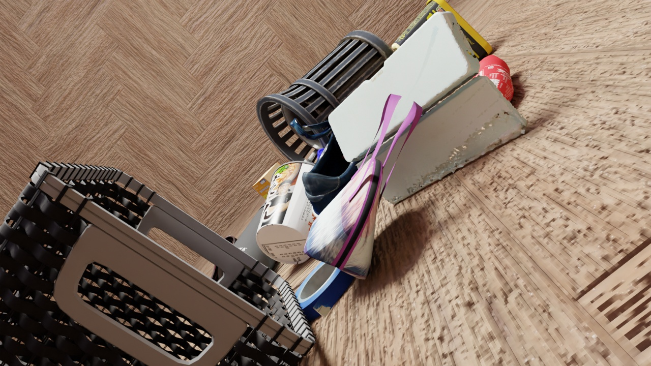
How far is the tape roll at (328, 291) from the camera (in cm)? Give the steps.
Opposite edges: (344, 272), (307, 319)
Physical span parallel to the image plane ≈ 6.6 cm
Span in the image = √((344 − 307)² + (319 − 272)²) = 60 px
Focal length ≈ 470 px
Distance from the camera = focal length × physical span / span in the image = 470 × 6.6 / 60 = 51.7 cm
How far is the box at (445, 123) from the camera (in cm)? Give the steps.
Opposite edges: (344, 157), (479, 63)
Physical span parallel to the image plane ≈ 17.1 cm
Span in the image = √((479 − 344)² + (157 − 63)²) = 165 px
Distance from the camera = focal length × physical span / span in the image = 470 × 17.1 / 165 = 48.7 cm
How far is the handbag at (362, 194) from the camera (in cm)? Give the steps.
Opposite edges: (392, 94), (334, 267)
Physical span parallel to the image plane ≈ 17.7 cm
Span in the image = √((392 − 334)² + (267 − 94)²) = 182 px
Distance from the camera = focal length × physical span / span in the image = 470 × 17.7 / 182 = 45.7 cm
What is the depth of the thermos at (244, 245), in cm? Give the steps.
Opposite edges: (212, 278), (276, 262)
Physical span parallel to the image plane ≈ 12.4 cm
Span in the image = √((276 − 212)² + (278 − 262)²) = 66 px
Distance from the camera = focal length × physical span / span in the image = 470 × 12.4 / 66 = 88.3 cm
